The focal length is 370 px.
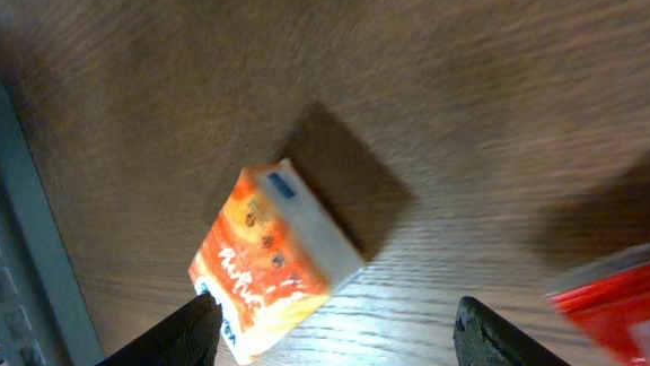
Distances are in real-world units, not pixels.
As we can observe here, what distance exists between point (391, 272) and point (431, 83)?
6.6 centimetres

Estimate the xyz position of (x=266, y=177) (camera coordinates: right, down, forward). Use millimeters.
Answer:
(-20, -2, 131)

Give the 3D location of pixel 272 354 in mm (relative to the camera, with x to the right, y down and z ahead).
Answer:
(-27, 89, 191)

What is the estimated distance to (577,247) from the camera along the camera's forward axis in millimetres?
91

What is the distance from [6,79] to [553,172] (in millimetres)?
433

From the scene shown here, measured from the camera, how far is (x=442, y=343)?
0.407 ft

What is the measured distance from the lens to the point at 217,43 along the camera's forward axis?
151 mm

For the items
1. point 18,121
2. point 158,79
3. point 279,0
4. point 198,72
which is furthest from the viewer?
point 18,121

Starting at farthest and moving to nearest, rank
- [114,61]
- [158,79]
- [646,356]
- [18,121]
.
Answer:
[18,121]
[114,61]
[158,79]
[646,356]

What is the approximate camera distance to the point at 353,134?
123 millimetres

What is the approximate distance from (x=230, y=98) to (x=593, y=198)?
0.131 meters

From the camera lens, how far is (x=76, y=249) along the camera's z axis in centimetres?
34.7

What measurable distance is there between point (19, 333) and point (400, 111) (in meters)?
0.394

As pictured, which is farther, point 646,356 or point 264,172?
point 264,172

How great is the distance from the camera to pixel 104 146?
0.246 metres

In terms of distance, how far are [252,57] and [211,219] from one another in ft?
0.292

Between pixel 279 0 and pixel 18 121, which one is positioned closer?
pixel 279 0

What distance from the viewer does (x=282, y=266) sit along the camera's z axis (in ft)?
0.398

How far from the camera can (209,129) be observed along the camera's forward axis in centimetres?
17.1

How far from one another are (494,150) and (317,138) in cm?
6.1

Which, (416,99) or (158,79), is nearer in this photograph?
(416,99)

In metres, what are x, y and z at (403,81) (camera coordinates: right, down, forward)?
(0.023, -0.030, 0.107)

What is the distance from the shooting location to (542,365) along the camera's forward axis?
0.195 feet
